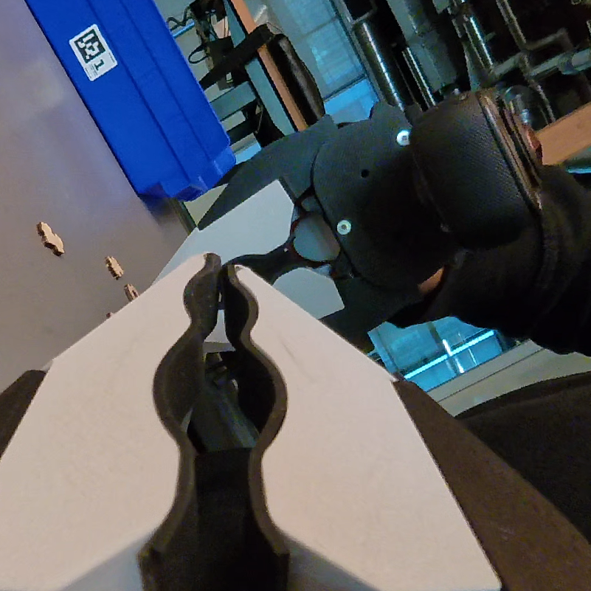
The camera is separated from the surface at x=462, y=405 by 425.5 cm.
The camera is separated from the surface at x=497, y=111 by 17.1 cm.
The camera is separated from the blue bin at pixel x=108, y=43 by 53.9 cm.
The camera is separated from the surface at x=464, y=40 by 478.5 cm.
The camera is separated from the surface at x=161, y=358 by 9.6 cm.
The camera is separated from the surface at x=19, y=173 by 27.9 cm.
